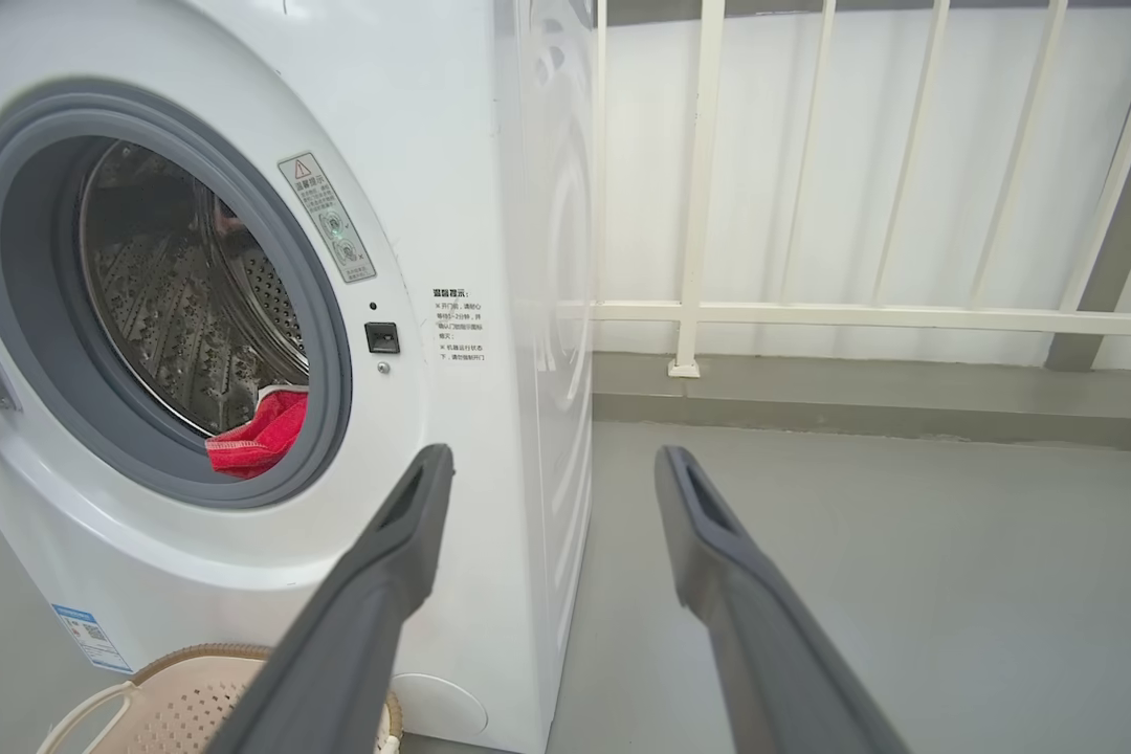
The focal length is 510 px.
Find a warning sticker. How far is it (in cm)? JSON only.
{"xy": [303, 171], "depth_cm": 30.5}
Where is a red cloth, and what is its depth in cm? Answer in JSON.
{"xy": [251, 446], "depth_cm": 42.8}
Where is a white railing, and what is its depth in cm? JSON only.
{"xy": [689, 310], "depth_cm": 109.2}
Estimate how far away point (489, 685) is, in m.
0.446
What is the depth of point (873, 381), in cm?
110.3
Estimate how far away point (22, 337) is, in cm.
41.0
